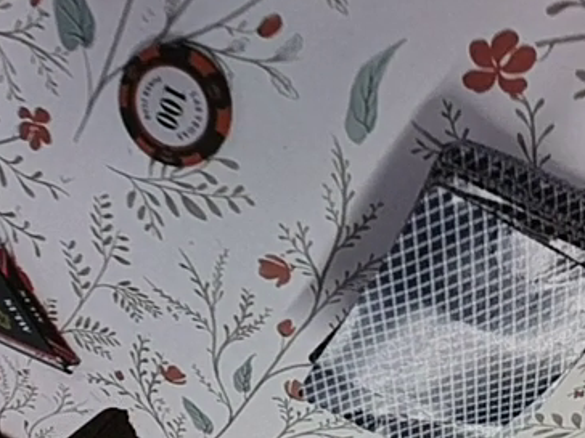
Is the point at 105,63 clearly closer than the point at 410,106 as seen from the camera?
No

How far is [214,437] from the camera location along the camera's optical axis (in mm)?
241

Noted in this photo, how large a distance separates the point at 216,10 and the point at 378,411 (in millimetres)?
131

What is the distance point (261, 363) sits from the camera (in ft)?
0.681

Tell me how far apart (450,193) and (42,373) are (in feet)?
0.775

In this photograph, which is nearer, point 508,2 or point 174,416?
point 508,2

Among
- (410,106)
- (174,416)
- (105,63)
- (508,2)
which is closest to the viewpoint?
(508,2)

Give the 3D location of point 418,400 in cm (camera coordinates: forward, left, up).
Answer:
(15.9, -3.7, -5.6)

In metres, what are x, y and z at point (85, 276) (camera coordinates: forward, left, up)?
(0.216, 0.085, -0.025)

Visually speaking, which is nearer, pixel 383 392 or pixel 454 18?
pixel 454 18

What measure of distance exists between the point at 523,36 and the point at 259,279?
0.378 ft

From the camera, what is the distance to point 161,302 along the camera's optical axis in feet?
0.683

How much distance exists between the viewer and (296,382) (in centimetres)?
20.7

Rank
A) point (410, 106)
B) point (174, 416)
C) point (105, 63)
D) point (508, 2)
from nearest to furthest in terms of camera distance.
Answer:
point (508, 2)
point (410, 106)
point (105, 63)
point (174, 416)

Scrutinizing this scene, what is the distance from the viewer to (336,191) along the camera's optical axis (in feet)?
0.535

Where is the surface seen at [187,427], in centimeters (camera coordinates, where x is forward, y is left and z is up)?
(24.4, 5.1, -9.9)

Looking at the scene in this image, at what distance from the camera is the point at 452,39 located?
0.433 feet

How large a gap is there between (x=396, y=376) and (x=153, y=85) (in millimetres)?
114

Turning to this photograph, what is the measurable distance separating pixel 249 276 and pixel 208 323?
32 millimetres

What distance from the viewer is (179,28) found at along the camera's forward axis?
0.154 meters

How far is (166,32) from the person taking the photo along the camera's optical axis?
15.5 cm

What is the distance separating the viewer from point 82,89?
0.572 ft

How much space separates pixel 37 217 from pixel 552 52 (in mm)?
196
